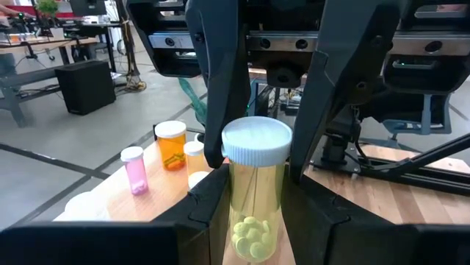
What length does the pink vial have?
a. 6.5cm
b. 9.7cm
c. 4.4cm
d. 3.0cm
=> a.
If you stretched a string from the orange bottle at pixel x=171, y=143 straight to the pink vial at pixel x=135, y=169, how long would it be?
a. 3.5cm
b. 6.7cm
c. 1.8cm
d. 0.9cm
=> b.
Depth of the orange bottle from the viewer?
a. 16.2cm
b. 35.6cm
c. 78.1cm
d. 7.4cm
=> b.
